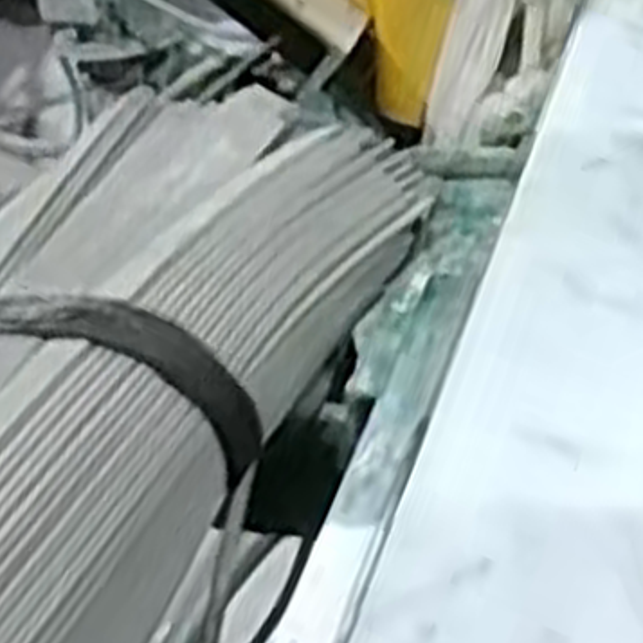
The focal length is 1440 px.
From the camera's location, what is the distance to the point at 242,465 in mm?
1121

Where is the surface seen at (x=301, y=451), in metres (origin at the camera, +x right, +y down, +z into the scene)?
(-0.015, 0.105, 1.179)

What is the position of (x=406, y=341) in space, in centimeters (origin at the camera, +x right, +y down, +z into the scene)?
(5.8, 1.4, 99.1)

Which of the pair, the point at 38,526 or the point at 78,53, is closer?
the point at 38,526

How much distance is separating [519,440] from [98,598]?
0.996 feet

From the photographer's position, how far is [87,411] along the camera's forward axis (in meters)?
1.022

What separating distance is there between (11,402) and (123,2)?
1295 millimetres

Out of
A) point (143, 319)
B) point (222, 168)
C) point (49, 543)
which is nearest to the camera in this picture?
point (49, 543)

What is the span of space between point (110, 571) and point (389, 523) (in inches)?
9.25

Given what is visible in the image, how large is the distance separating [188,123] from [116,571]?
1.560 feet

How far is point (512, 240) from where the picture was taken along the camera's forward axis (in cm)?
106.5

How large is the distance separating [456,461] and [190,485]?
0.249 m

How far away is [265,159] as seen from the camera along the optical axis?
125.7cm

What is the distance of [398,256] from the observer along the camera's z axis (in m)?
1.217

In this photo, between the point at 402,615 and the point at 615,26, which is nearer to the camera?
the point at 402,615

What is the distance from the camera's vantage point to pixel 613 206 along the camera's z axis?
1.081 metres

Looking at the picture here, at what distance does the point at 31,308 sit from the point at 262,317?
0.560ft

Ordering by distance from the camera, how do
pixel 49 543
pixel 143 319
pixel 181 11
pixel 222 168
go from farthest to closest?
1. pixel 181 11
2. pixel 222 168
3. pixel 143 319
4. pixel 49 543

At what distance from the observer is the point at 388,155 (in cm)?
126.2

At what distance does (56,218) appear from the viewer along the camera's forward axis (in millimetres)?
1225

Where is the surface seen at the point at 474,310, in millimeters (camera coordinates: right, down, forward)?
(107, -7, 1000)

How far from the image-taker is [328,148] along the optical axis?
1261 mm

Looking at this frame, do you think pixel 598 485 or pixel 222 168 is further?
pixel 222 168
